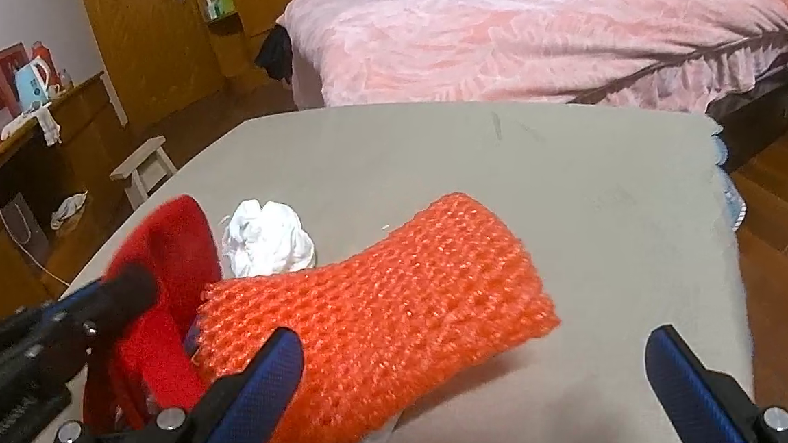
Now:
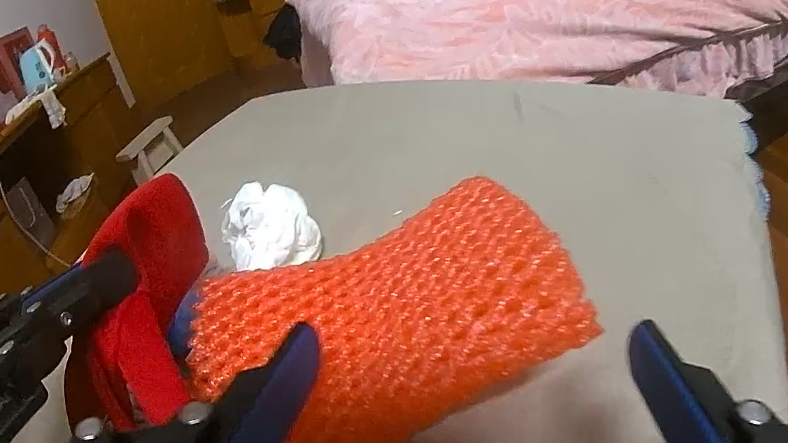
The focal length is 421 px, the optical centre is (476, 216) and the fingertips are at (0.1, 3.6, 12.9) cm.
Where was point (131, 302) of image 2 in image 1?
[151, 310]
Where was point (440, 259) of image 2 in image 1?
[421, 264]
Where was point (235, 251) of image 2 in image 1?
[234, 263]
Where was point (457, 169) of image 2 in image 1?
[439, 187]
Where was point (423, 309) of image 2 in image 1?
[405, 306]
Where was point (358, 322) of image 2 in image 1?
[348, 319]
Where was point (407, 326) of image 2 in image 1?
[392, 320]
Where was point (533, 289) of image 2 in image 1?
[498, 286]
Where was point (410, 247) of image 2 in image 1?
[395, 255]
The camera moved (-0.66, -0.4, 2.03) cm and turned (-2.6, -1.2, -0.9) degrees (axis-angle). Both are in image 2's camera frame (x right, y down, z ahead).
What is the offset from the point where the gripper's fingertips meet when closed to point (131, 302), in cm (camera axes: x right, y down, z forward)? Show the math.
Same point in image 1: (151, 310)
Lens distortion: too large to triangulate
Depth ~ 11.3 cm
Right of the camera ~ -12.6 cm
Down from the camera ~ 3.1 cm
Offset = (right, down, depth) - fingertips = (-12.6, 3.1, 11.3) - (0.1, 3.6, 12.9) = (-12.7, -0.5, -1.6) cm
Between the fingers? no
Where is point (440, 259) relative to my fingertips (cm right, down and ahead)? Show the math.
Same point in image 1: (421, 264)
Lens distortion: small
Corrected for the turn = (421, 264) rotated by (2.6, 1.2, 0.9) degrees = (430, 244)
Parallax in y = 244 - 259 = -15 px
Pixels from centre = 244 - 216 = 28 px
Depth = (focal length * move down - pixels from centre * move ahead) / parallax = (421 * (-0.4) - 28 * 2.03) / (-15) = (-168.4 - 56.84) / (-15) = -225.24 / (-15) = 15.0 cm
Right of the camera = (x - centre x) * depth / focal length = (440 - 476) * 15.0 / 421 = -1.3 cm
Down from the camera = (y - centre y) * depth / focal length = (259 - 216) * 15.0 / 421 = 1.5 cm
Offset = (right, down, depth) - fingertips = (-1.3, 1.5, 15.0) - (0.1, 3.6, 12.9) = (-1.4, -2.1, 2.1) cm
Between the fingers? no
